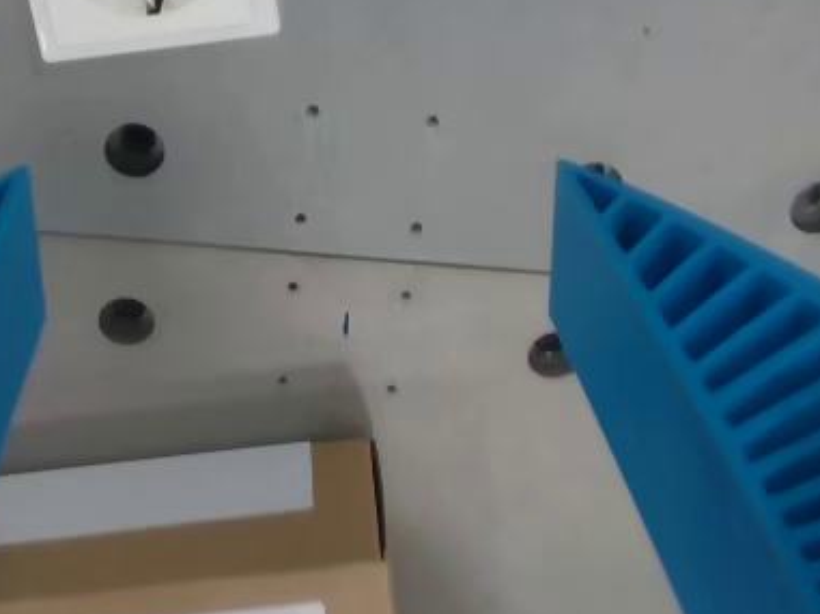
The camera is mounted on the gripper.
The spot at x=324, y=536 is 51 mm above the table.
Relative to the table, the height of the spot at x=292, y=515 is 40 mm.
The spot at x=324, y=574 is 64 mm above the table.
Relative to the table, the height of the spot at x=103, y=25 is 49 mm.
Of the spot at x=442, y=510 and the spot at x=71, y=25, the spot at x=71, y=25 is higher.
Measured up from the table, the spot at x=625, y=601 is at 0 mm.
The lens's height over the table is 354 mm.
